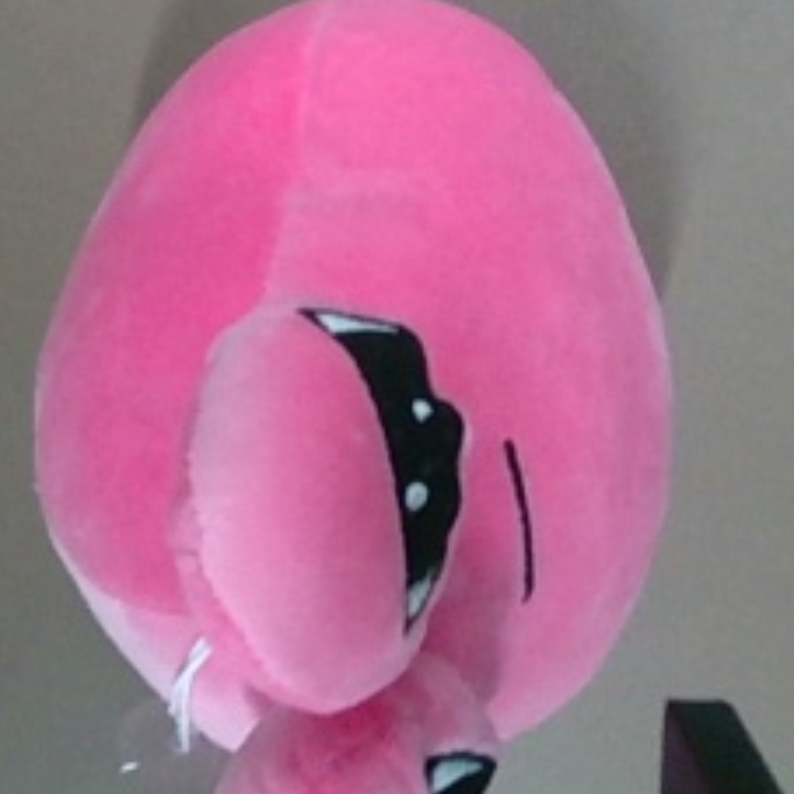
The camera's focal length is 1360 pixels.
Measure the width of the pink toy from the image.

Around 13.1 centimeters.

